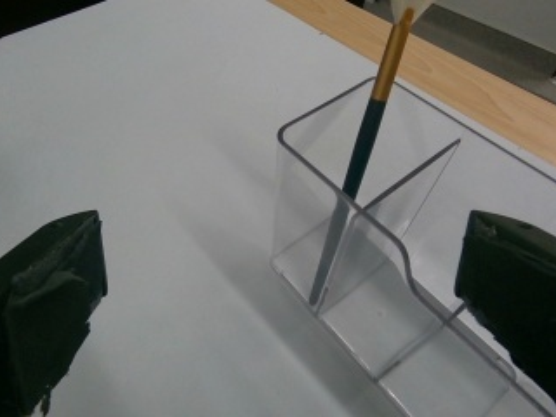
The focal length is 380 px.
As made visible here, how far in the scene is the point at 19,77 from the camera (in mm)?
310

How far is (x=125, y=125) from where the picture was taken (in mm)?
283

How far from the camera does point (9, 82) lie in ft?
1.00

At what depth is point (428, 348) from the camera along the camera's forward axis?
13.6 centimetres

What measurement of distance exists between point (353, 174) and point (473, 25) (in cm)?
162.3

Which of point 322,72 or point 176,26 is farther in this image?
point 176,26

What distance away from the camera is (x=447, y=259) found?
204 millimetres

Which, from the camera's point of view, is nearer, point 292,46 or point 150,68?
point 150,68

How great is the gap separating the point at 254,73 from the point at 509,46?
1.48 metres

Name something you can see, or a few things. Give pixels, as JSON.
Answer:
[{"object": "clear holder", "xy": [398, 261]}]

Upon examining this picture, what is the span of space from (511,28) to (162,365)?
66.05 inches

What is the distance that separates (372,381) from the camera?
18.9 cm

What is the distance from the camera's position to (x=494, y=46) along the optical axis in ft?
4.82

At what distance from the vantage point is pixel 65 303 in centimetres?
6.8

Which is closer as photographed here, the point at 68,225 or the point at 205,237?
the point at 68,225

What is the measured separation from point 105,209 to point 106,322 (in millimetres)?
76

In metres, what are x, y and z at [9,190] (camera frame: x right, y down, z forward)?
(-0.184, -0.013, 0.242)

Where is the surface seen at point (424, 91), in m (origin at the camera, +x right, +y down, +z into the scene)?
(0.133, -0.107, 0.356)
